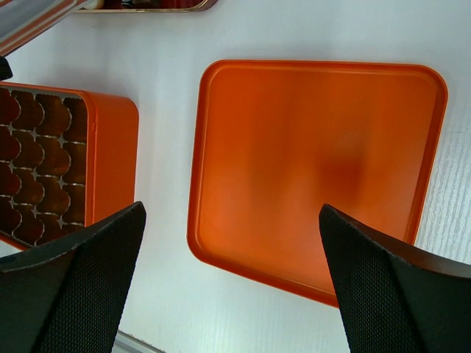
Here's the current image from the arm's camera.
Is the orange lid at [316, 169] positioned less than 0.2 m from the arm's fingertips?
Yes.
